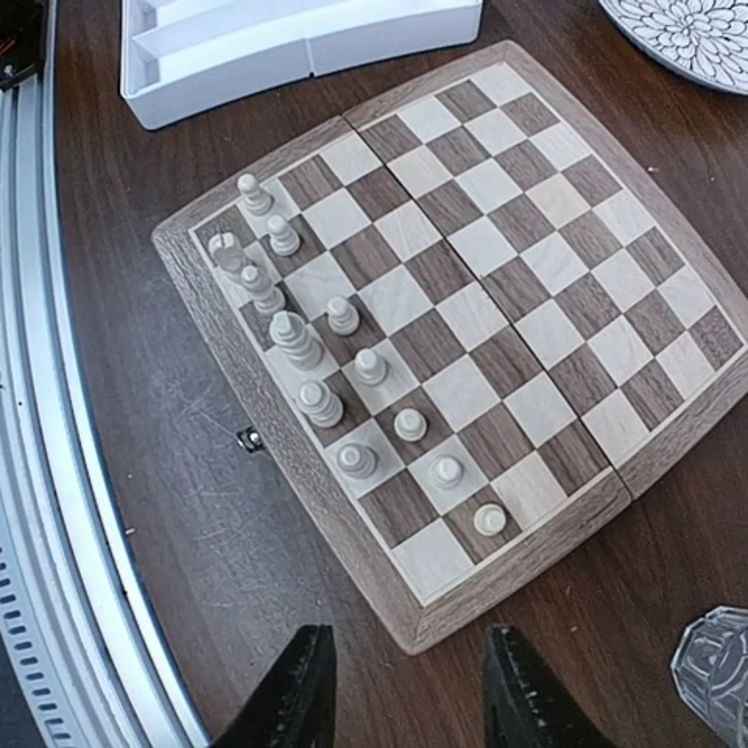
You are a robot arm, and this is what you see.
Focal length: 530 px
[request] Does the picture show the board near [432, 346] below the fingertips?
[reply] no
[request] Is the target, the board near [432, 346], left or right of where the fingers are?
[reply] right
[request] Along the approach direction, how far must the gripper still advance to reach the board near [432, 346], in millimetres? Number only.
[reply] 195
